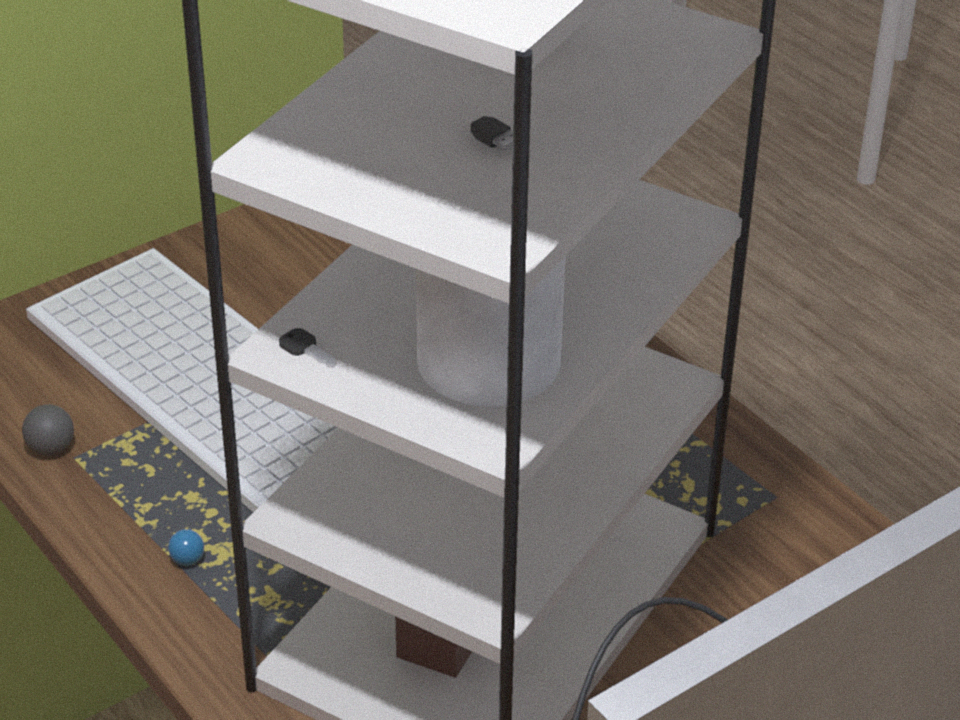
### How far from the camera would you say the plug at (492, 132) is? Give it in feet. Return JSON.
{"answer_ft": 4}

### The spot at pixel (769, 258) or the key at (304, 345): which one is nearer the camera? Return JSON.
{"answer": "key at (304, 345)"}

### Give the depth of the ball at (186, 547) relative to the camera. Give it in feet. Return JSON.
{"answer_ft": 5}

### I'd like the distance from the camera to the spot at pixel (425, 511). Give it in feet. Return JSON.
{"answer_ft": 4}

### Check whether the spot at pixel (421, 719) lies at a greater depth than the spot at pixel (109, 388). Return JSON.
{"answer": false}

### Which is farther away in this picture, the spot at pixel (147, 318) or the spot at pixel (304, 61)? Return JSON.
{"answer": "spot at pixel (304, 61)"}

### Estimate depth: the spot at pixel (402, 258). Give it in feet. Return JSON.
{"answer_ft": 4}

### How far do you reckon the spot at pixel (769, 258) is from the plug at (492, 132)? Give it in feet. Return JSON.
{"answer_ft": 6}

